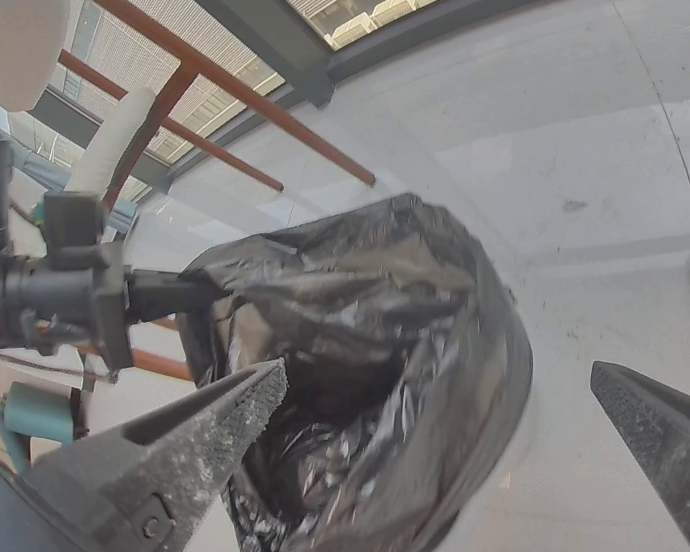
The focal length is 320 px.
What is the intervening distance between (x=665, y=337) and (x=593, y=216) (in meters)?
0.169

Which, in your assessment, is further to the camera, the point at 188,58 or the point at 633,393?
the point at 188,58

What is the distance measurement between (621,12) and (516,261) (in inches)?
19.42

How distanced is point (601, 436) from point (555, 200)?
0.297 metres

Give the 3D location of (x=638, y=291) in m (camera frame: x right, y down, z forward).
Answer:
(0.316, 0.034, 0.263)

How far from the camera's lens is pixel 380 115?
2.184 feet

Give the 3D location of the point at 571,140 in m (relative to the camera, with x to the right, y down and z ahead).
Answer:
(0.309, -0.182, 0.344)

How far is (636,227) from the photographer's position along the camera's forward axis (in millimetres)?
271

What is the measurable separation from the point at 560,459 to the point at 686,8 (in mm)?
709

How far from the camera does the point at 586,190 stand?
32.2 cm

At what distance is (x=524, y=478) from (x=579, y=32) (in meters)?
0.692

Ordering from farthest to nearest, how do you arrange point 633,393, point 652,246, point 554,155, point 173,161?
point 173,161 → point 554,155 → point 652,246 → point 633,393

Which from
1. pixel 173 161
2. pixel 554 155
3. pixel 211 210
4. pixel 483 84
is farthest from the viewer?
pixel 173 161

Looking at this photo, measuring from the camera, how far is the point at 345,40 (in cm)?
80.6

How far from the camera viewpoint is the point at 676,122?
0.234 meters

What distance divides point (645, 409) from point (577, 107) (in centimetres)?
47.9

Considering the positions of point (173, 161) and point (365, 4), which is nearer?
point (365, 4)

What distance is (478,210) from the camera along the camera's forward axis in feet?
1.431

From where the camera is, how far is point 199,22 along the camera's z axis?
2.598ft

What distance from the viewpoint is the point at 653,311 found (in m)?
0.249

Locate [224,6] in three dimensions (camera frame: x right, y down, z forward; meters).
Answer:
(-0.331, -0.605, 0.609)

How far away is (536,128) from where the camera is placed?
38.9 cm

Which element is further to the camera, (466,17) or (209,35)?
(209,35)
